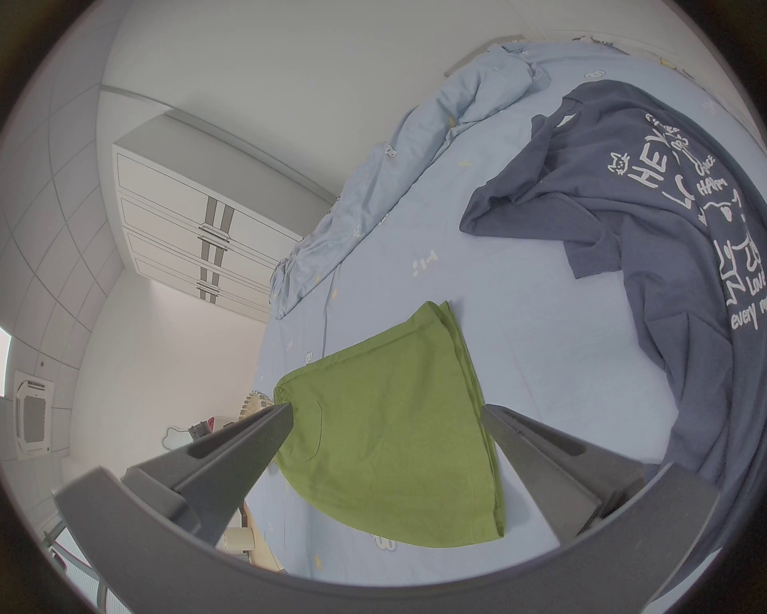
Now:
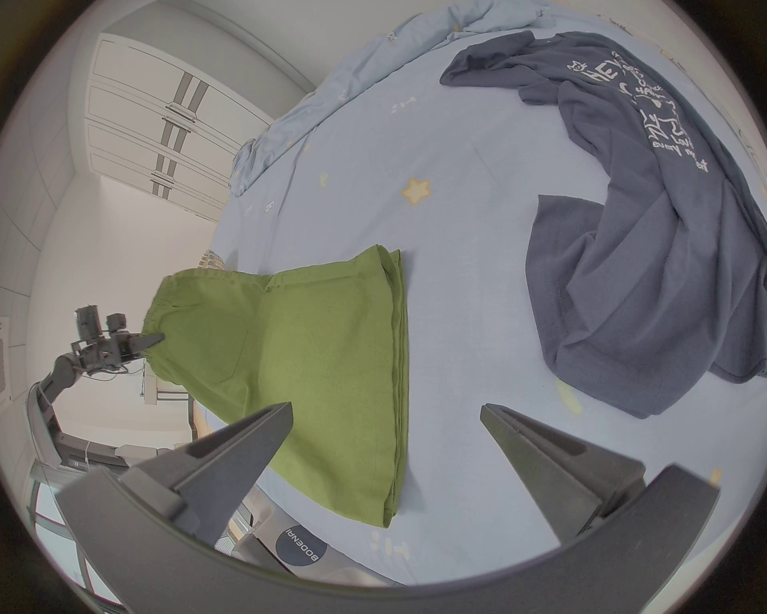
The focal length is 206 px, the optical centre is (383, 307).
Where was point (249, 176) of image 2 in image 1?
[286, 303]
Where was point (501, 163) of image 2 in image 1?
[553, 405]
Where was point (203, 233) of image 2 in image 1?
[252, 331]
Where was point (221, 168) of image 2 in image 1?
[262, 280]
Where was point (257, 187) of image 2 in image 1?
[295, 320]
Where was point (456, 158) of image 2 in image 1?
[499, 387]
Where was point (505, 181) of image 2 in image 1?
hidden
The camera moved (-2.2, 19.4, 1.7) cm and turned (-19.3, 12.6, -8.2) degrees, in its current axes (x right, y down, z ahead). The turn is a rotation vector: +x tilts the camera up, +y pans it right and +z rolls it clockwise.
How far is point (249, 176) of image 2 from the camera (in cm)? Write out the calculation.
Same point in image 1: (286, 303)
Lens distortion: too large to triangulate
Estimated depth ≈ 70.1 cm
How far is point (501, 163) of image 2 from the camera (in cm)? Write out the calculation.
Same point in image 1: (553, 405)
Lens distortion: too large to triangulate
Estimated depth ≈ 16.7 cm
